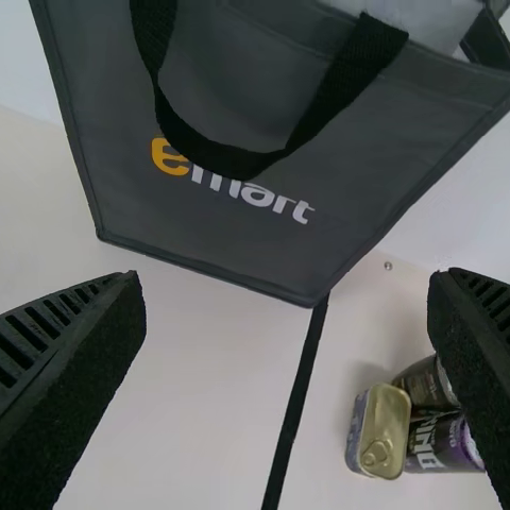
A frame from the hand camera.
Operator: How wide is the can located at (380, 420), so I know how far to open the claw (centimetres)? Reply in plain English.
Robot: Measured across, the can located at (380, 420) comes to 6.7 cm.
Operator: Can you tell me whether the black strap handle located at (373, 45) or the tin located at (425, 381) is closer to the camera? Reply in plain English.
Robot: The black strap handle located at (373, 45) and the tin located at (425, 381) differ in depth, and the closer of them is the black strap handle.
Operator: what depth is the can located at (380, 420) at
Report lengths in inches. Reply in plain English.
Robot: The depth of the can located at (380, 420) is 18.8 in.
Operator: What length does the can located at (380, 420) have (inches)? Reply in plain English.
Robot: The overall length of the can located at (380, 420) works out to 4.0 in.
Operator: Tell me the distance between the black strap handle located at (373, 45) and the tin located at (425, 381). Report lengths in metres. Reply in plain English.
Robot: The distance from the black strap handle located at (373, 45) to the tin located at (425, 381) is 0.375 m.
